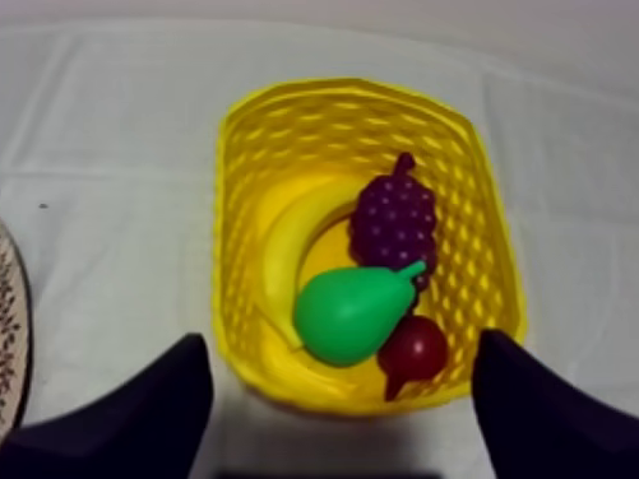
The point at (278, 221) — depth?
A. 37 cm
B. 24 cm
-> A. 37 cm
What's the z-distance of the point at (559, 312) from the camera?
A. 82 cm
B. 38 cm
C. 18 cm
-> B. 38 cm
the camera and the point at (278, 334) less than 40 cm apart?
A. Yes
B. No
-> A. Yes
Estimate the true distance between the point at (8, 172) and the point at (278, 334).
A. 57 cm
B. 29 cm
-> B. 29 cm
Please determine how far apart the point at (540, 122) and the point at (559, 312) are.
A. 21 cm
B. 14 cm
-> A. 21 cm
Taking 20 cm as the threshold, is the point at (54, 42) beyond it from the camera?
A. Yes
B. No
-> A. Yes
